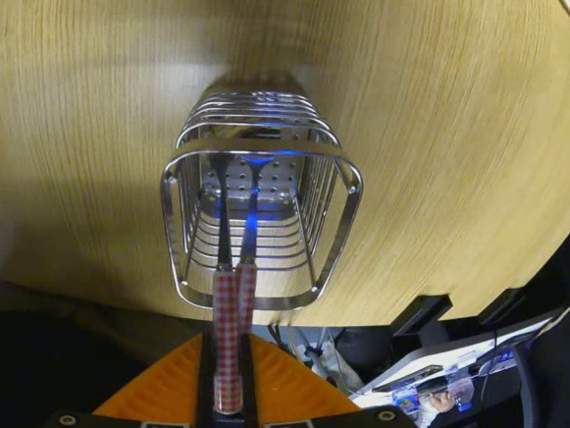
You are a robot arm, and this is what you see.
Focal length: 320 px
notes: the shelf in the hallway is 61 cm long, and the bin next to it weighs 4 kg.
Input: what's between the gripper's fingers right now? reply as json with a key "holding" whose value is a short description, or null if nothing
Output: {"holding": "cutlery with checkered handles"}
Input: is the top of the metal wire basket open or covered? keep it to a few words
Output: it's open
Input: which one is more distant the table @ (80, 87) or the point at (140, 225)
Output: the point at (140, 225)
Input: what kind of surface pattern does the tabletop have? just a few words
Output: light wood grain
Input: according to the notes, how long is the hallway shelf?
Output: the hallway shelf is 61 cm long.
